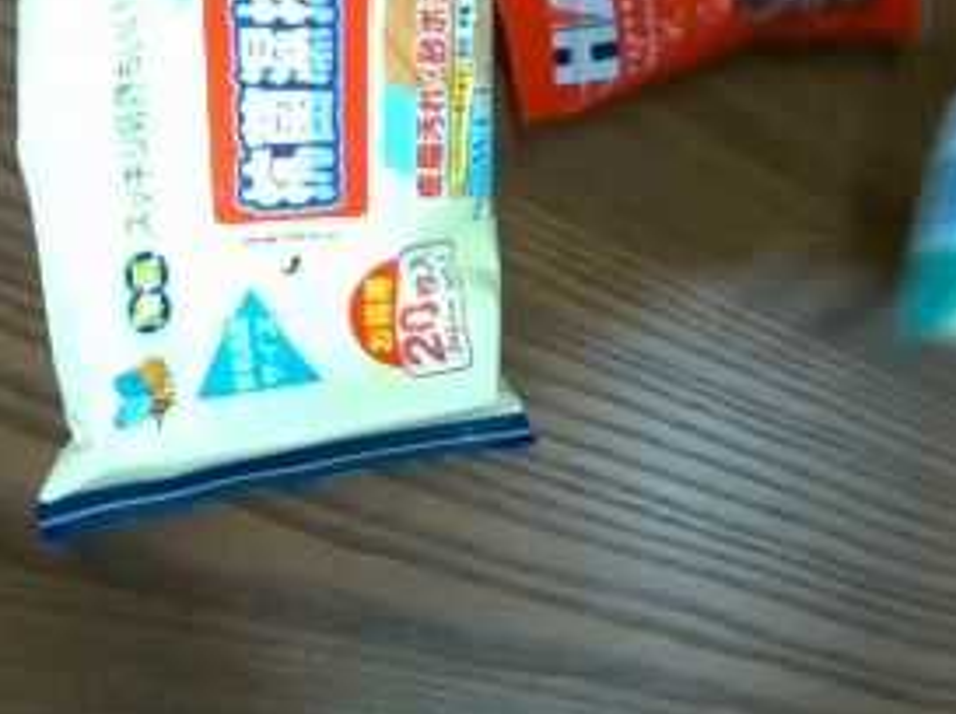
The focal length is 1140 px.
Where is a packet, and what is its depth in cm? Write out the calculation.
Location: (257, 124)
Endpoints: (23, 116), (489, 93)
Size in the image = sqrt((489 - 23)^2 + (116 - 93)^2) = 467 px
Physical size ≈ 11.9 cm
Distance from the camera = focal length * physical size / size in the image = 1140 * 11.9 / 467 = 29.0 cm
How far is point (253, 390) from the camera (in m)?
0.290
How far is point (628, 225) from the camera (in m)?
0.368
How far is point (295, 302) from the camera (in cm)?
29.2
